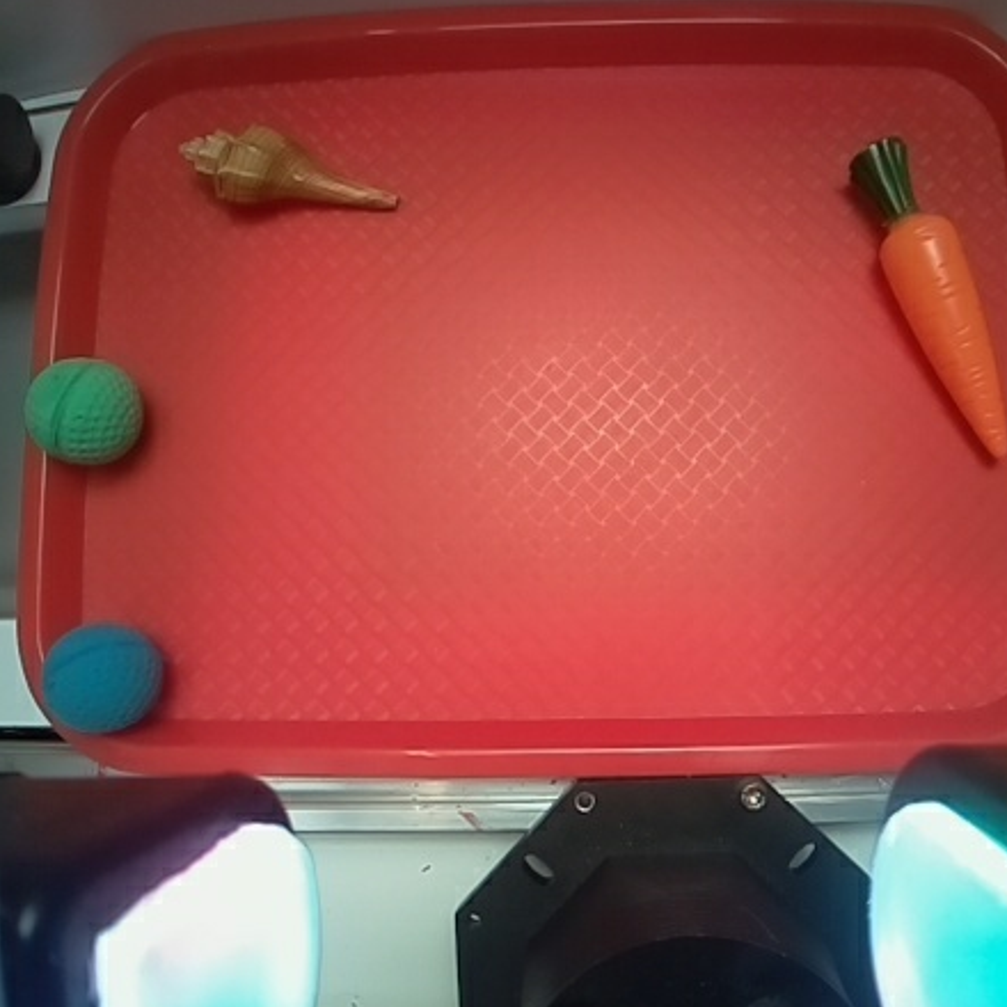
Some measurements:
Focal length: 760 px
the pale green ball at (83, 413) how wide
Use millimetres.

approximately 45 millimetres

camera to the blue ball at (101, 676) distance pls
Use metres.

approximately 0.281 metres

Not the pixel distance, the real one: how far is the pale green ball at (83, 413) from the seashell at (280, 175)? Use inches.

approximately 5.1 inches

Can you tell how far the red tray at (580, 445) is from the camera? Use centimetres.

approximately 31.3 centimetres

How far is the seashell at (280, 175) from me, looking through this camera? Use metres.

approximately 0.315 metres

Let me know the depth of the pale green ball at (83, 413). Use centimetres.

approximately 29.2 centimetres

